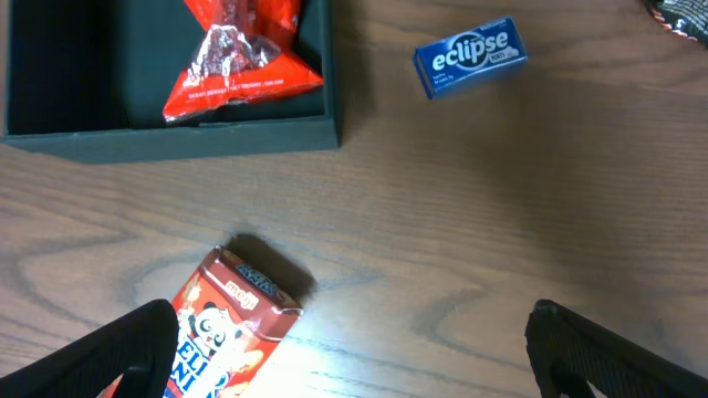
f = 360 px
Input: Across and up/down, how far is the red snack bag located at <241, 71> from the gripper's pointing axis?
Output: Left: 0.074 m, up: 0.049 m
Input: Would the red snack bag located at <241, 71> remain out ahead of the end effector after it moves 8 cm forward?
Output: Yes
